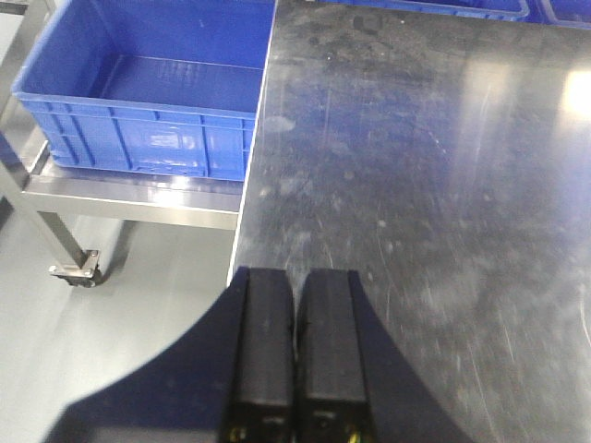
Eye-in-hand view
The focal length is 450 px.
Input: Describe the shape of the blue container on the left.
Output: Rectangular, with an open top
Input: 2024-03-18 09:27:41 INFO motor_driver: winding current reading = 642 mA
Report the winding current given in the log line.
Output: The winding current is 642 mA.
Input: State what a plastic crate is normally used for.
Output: Storing and carrying items
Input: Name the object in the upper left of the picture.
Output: It is a blue plastic crate.
Input: How far back from the lens is the point at [258, 426]? I need it in centimeters. Tell me briefly.
Output: Estimated at 7.9cm.
Input: Estimate the distance that separates the point at [275, 334] and the dark steel table @ [416, 185]. I need it in centimeters. Tell me briefly.
Output: It comes to 24.8cm.
Input: Work out how far the point at [275, 334] is from the camera's viewpoint. I need it in centimeters. Tell me briefly.
Output: About 9.3cm from the camera.
